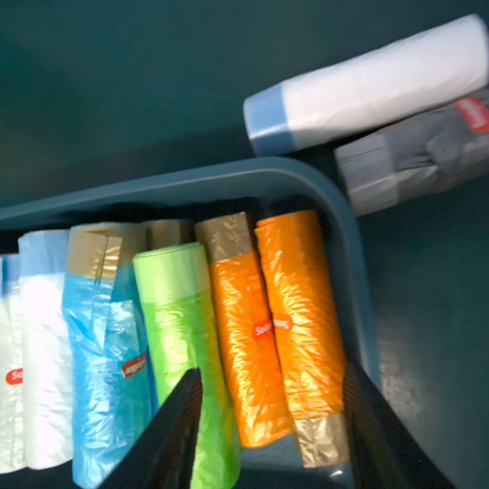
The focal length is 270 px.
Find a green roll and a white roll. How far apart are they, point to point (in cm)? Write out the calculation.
Green roll: pixel (172, 274), depth ≈ 17.6 cm
White roll: pixel (360, 94), depth ≈ 18.1 cm
Offset across the image ≈ 16.4 cm
Depth offset = 18.1 − 17.6 = 0.5 cm
Distance = √(offset across the image² + depth offset²) = √(16.4² + 0.5²) = 16.4 cm
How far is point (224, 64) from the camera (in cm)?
24.8
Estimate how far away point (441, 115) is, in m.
0.167
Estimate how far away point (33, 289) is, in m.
0.192
